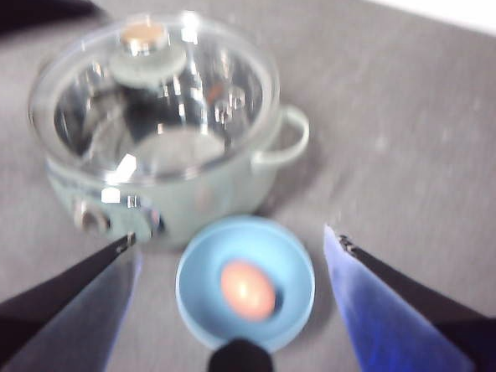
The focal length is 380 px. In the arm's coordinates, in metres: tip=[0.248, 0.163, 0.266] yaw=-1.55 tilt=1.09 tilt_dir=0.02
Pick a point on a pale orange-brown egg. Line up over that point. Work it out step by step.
Pale orange-brown egg: at (246, 288)
Spot straight below the gripper: (231, 341)
Gap right in the image ≈ 0.014 m
Gap up in the image ≈ 0.077 m
Image right, in the arm's axes = (cos(yaw), sin(yaw)) = (cos(-1.55), sin(-1.55)) = (0.021, -1.000)
Image up, in the arm's axes = (-sin(yaw), cos(yaw)) = (1.000, 0.021)
Move = gap right × image right + gap up × image up = 0.014 × (0.021, -1.000) + 0.077 × (1.000, 0.021) = (0.077, -0.012) m
New position = tip + move = (0.248, 0.163) + (0.077, -0.012) = (0.325, 0.151) m
Distance to move = √(0.077² + (-0.012)²) = 0.078 m
Lined up before moving (within 0.02 m)? 0.078 ≥ 0.02, so no
